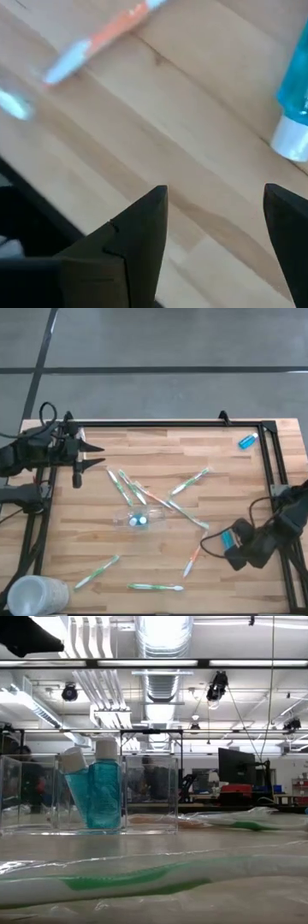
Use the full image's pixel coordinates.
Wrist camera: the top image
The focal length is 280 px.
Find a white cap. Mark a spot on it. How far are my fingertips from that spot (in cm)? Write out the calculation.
Where the fingertips would meet: at (219, 200), depth ≈ 10.9 cm
White cap: at (296, 140), depth ≈ 14.6 cm
Forward = object depth − fingertip depth = 14.6 − 10.9 = 3.7 cm
Right of the fingertips ≈ 4.4 cm
Down from the fingertips ≈ -2.5 cm
Distance = √(forward² + right² + down²) = √(3.7² + 4.4² + (-2.5)²) = 6.3 cm
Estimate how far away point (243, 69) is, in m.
0.165
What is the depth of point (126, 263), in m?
0.060
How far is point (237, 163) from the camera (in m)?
0.184
